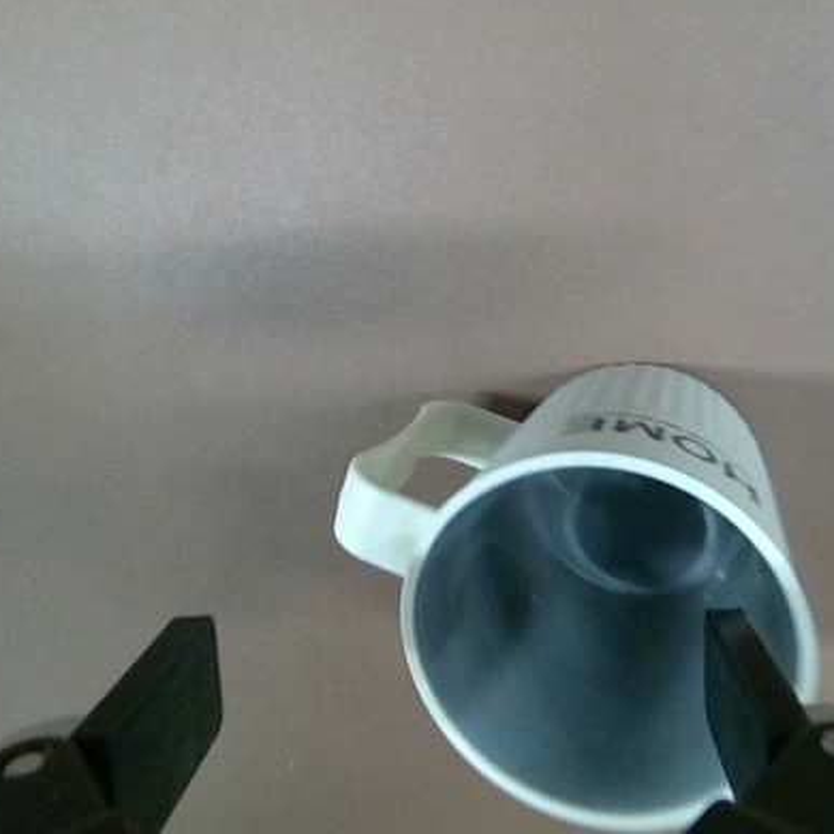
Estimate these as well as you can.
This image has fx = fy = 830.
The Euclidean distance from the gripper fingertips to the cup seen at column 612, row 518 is 9 centimeters.
